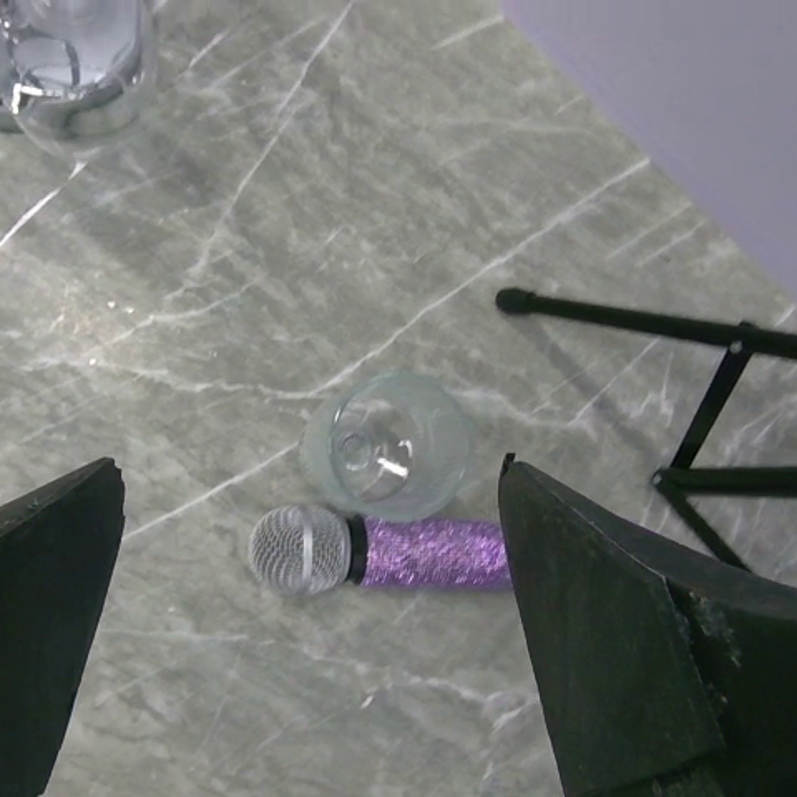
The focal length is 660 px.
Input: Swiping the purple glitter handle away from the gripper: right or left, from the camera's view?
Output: right
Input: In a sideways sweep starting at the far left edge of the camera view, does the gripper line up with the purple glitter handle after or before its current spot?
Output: after
